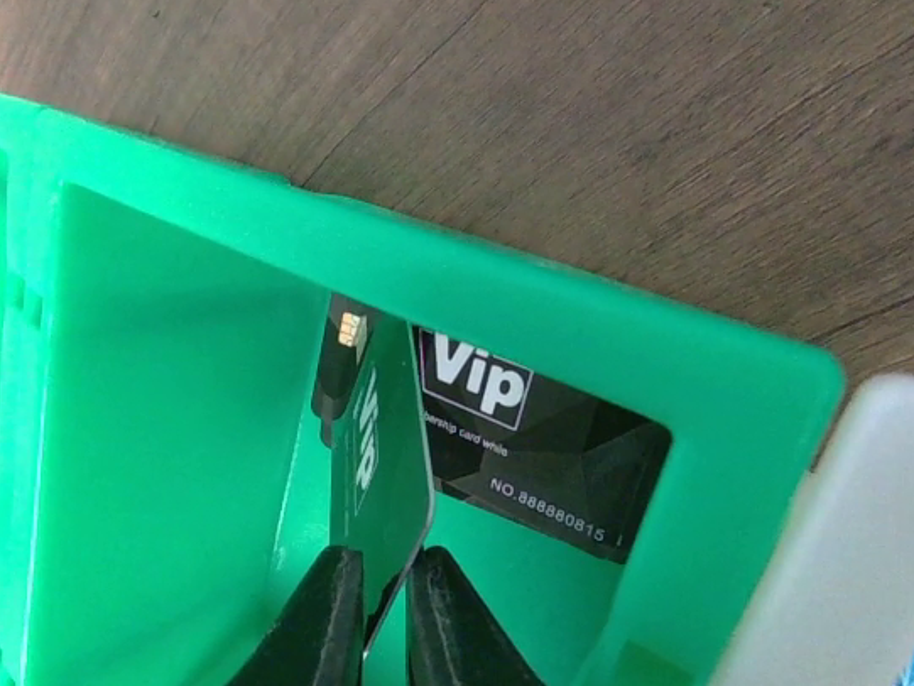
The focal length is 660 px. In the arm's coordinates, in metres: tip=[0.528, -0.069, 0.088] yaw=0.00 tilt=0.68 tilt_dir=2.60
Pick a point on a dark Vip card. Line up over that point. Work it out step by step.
Dark Vip card: pixel (539, 440)
Going straight down, the gripper lands at: (547, 479)
Gap right in the image ≈ -0.002 m
Gap up in the image ≈ 0.009 m
Image right, in the arm's axes = (cos(yaw), sin(yaw)) = (cos(0.00), sin(0.00)) = (1.000, 0.000)
Image up, in the arm's axes = (-sin(yaw), cos(yaw)) = (0.000, 1.000)
Move = gap right × image right + gap up × image up = -0.002 × (1.000, 0.000) + 0.009 × (0.000, 1.000) = (-0.002, 0.009) m
New position = tip + move = (0.528, -0.069) + (-0.002, 0.009) = (0.526, -0.060) m
Length of the move = √((-0.002)² + 0.009²) = 0.009 m
Already lined up (within 0.02 m)? 0.009 < 0.02, so yes
